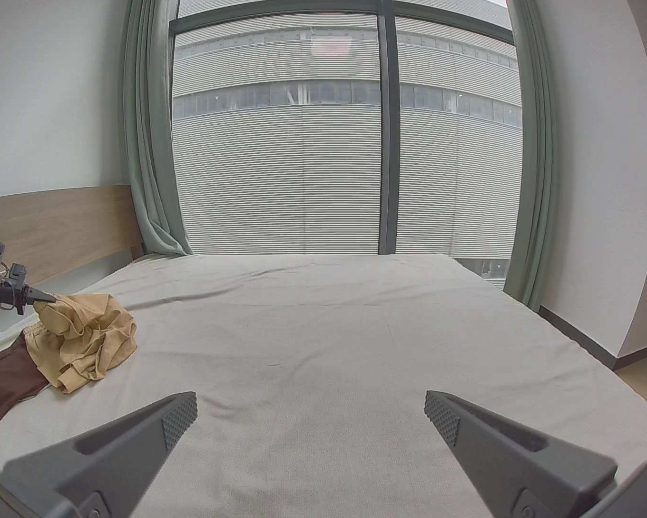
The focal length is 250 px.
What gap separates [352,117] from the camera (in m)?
1.422

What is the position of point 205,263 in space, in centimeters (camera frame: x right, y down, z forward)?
(-64.7, 2.4, 126.3)

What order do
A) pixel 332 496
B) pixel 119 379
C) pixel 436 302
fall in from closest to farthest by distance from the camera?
pixel 332 496
pixel 119 379
pixel 436 302

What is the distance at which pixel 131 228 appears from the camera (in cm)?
129.8

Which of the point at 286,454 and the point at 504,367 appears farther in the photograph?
the point at 504,367

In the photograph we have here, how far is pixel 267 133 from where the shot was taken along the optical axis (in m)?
1.404

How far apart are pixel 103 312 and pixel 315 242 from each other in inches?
48.07

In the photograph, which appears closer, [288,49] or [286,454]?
[286,454]

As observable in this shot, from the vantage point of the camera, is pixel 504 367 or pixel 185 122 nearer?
pixel 504 367

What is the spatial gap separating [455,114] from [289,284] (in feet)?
4.743

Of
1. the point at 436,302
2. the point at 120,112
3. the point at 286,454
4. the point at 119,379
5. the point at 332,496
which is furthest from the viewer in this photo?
the point at 120,112

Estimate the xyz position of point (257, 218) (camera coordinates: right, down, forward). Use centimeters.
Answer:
(-41.4, -25.9, 151.4)

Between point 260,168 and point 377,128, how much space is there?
0.778 m

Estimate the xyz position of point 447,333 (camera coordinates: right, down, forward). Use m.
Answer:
(0.339, 0.200, 0.614)

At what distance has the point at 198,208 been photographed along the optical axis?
1.464 meters

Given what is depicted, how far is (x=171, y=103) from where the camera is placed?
124.8 centimetres

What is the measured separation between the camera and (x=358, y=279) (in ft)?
3.408

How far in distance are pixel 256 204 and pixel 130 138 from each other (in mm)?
909

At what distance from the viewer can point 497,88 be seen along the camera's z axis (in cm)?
127.9

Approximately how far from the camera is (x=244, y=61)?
128.2 cm

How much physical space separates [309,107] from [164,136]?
0.895 m

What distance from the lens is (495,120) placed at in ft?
4.369

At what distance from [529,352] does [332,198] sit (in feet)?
4.221
